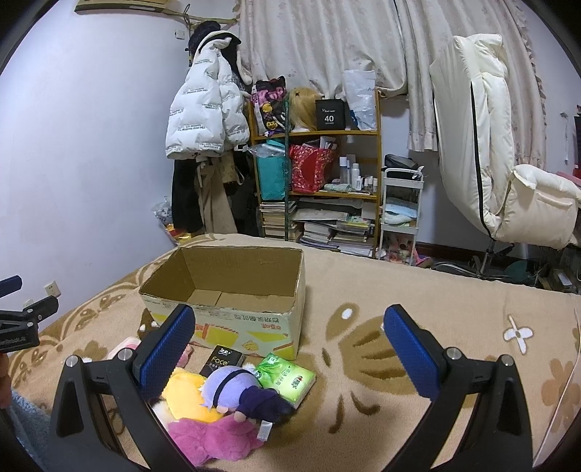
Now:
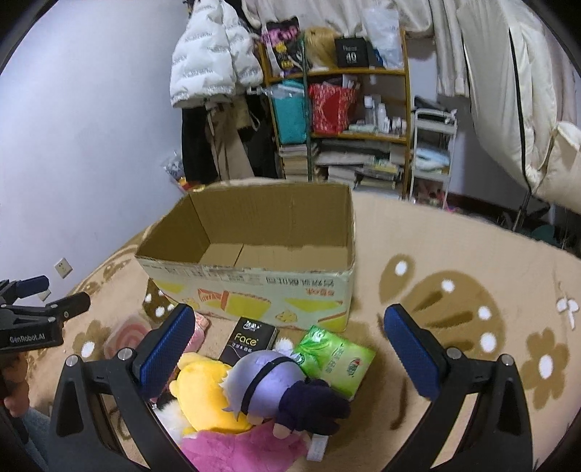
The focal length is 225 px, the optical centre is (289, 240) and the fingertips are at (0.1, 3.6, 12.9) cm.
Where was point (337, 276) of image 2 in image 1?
[280, 315]
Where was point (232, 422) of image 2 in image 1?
[206, 415]
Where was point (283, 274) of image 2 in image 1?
[245, 312]
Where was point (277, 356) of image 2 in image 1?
[240, 368]
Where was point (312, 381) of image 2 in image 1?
[265, 388]
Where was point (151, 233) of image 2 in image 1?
[150, 276]
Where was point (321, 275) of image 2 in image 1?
[270, 314]
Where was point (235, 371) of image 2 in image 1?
[210, 377]
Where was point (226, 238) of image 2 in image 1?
[208, 286]
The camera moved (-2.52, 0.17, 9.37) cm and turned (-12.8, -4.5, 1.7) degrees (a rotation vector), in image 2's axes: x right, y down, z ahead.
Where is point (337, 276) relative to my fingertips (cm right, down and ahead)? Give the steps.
In image 1: (280, 315)
Lens distortion: small
Corrected for the turn = (280, 315) rotated by (12.8, 4.5, -1.7) degrees = (299, 262)
Shift in x = 299 - 337 = -38 px
Pixels from centre = 299 - 289 = 10 px
Depth = (focal length * move right - pixels from centre * move ahead) / shift = (225 * (-2.52) - 10 * 9.37) / (-38) = (-567 - 93.7) / (-38) = -660.7 / (-38) = 17.4 cm
Right of the camera = (x - centre x) * depth / focal length = (337 - 289) * 17.4 / 225 = 3.7 cm
Down from the camera = (y - centre y) * depth / focal length = (276 - 240) * 17.4 / 225 = 2.8 cm
From the fingertips = (right, down, depth) - fingertips = (3.7, 2.8, 17.4) - (0.1, 3.6, 12.9) = (3.6, -0.8, 4.5) cm
Between the fingers? no
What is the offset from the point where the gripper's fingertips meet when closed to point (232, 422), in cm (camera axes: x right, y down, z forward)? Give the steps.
In image 1: (206, 415)
Lens distortion: too large to triangulate
Depth: about 14.1 cm
Right of the camera: about -4.9 cm
Down from the camera: about 15.7 cm
From the fingertips = (right, down, depth) - fingertips = (-4.9, 15.7, 14.1) - (0.1, 3.6, 12.9) = (-5.0, 12.1, 1.2) cm
Between the fingers? no
